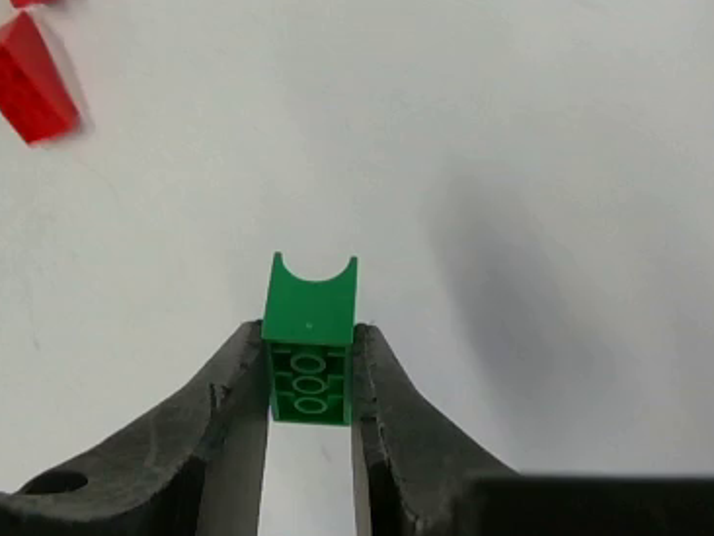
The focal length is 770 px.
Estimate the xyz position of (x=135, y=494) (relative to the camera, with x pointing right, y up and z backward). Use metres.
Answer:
(-0.020, -0.021, -0.070)

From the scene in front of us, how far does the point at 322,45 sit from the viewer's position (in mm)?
213

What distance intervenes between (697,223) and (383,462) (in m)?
0.176

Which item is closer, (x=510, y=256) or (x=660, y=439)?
(x=510, y=256)

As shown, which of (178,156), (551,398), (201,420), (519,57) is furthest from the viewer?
(551,398)

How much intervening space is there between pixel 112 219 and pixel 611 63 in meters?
0.156

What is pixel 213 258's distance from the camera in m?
0.244

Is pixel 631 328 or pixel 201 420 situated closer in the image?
pixel 201 420

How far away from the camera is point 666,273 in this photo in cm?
23.3

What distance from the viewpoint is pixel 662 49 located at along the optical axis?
8.11 inches

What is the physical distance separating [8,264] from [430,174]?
143mm

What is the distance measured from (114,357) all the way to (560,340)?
5.90 inches

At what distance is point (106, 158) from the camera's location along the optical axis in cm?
23.3

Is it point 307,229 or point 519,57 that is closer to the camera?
point 519,57

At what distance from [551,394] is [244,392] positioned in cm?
17.0

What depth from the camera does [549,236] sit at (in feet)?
0.758

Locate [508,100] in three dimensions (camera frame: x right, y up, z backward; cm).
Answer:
(4.2, 4.7, -21.5)

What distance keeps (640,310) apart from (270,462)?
175mm

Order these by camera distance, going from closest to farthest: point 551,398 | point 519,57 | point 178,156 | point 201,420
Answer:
point 201,420, point 519,57, point 178,156, point 551,398

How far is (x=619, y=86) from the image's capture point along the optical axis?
0.211 m

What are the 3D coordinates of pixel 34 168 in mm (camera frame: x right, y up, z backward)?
(-101, 31, -236)

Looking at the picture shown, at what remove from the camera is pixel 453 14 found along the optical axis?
0.207 m

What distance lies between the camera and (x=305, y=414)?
0.511 feet
